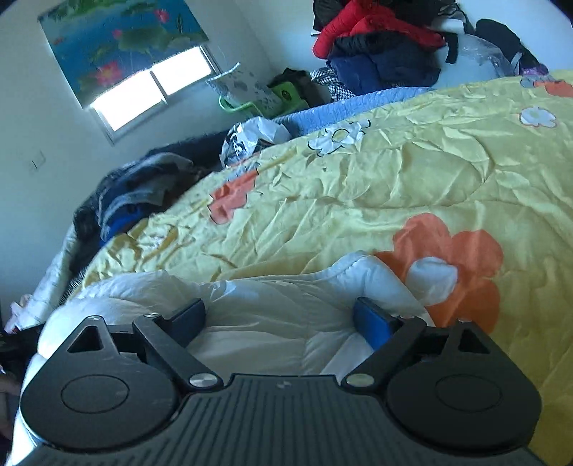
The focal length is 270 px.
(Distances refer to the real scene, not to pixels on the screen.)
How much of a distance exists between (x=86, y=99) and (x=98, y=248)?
1456mm

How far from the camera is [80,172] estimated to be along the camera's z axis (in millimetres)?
1432

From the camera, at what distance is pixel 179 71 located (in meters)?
1.73

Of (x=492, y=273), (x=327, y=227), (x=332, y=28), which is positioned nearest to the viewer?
(x=492, y=273)

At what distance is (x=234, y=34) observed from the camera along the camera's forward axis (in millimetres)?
1877

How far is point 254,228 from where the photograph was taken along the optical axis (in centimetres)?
27.6

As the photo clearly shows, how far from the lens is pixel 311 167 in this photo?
0.33m

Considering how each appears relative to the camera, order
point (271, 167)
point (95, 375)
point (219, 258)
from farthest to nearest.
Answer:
point (271, 167) > point (219, 258) > point (95, 375)

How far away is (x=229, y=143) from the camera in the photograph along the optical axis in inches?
25.04

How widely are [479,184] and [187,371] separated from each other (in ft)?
0.70

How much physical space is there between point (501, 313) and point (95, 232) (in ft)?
3.25

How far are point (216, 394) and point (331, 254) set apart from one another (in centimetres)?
14.9

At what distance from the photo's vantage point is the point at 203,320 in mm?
122

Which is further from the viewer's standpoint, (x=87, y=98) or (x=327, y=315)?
(x=87, y=98)

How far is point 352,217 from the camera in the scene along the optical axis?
0.672ft

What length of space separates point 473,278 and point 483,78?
1.29 metres

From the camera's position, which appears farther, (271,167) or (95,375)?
(271,167)

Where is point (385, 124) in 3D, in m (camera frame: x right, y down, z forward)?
(0.139, -0.157, 0.321)

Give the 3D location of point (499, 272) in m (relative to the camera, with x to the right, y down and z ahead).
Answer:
(0.117, 0.018, 0.109)

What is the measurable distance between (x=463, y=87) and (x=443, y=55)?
101.0 cm

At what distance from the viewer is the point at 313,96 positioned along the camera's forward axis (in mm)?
1965

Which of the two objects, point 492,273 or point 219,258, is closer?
point 492,273

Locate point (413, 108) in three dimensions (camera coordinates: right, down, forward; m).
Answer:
(0.188, -0.190, 0.320)
